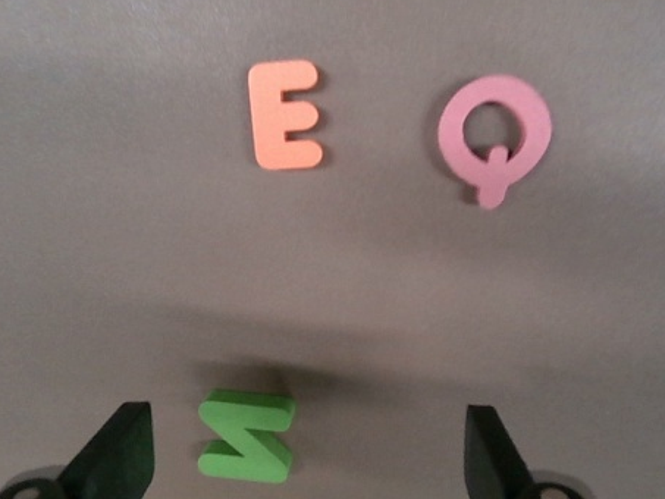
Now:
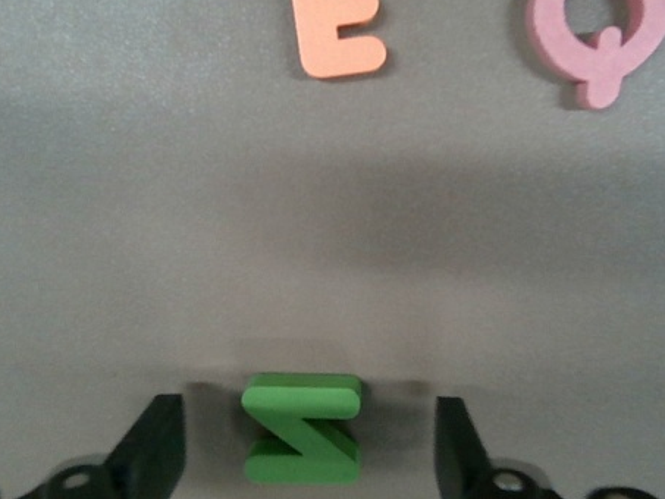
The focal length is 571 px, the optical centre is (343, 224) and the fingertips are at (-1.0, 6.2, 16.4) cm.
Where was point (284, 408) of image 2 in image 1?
[231, 420]
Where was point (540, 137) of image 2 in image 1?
[444, 223]
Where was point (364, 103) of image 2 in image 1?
[306, 188]
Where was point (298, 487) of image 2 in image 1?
[240, 482]
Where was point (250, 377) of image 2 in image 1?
[206, 392]
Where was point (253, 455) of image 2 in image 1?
[206, 453]
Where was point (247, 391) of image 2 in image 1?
[202, 403]
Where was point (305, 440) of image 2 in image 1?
[247, 445]
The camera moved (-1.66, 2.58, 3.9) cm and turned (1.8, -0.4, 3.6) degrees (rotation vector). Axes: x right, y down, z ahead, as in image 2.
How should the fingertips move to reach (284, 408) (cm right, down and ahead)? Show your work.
Same point in image 1: (231, 420)
Lens distortion: small
Corrected for the turn = (231, 420) rotated by (-1.8, 0.4, -3.6) degrees = (247, 447)
Shift in y = 447 - 408 = 39 px
Pixels from centre = 447 - 224 = 223 px
Depth = (focal length * move down - pixels from centre * move ahead) / shift = (571 * 2.58 - 223 * 3.9) / 39 = (1473.18 - 869.7) / 39 = 603.48 / 39 = 15.5 cm
Right of the camera = (x - centre x) * depth / focal length = (284 - 343) * 15.5 / 571 = -1.6 cm
Down from the camera = (y - centre y) * depth / focal length = (408 - 224) * 15.5 / 571 = 5.0 cm
From the fingertips = (right, down, depth) - fingertips = (-1.6, 5.0, 15.5) - (-1.0, 6.2, 16.4) = (-0.6, -1.2, -0.9) cm
Is that point where the fingertips would close? maybe
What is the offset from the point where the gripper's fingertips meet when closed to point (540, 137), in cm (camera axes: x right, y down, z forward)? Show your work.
Same point in image 1: (444, 223)
Lens distortion: small
Corrected for the turn = (444, 223) rotated by (-1.8, 0.4, -3.6) degrees = (448, 234)
Shift in y = 234 - 137 = 97 px
Pixels from centre = 234 - 224 = 10 px
Depth = (focal length * move down - pixels from centre * move ahead) / shift = (571 * 2.58 - 10 * 3.9) / 97 = (1473.18 - 39) / 97 = 1434.18 / 97 = 14.8 cm
Right of the camera = (x - centre x) * depth / focal length = (540 - 343) * 14.8 / 571 = 5.1 cm
Down from the camera = (y - centre y) * depth / focal length = (137 - 224) * 14.8 / 571 = -2.3 cm
From the fingertips = (right, down, depth) - fingertips = (5.1, -2.3, 14.8) - (-1.0, 6.2, 16.4) = (6.1, -8.5, -1.6) cm
Is that point where the fingertips would close? no
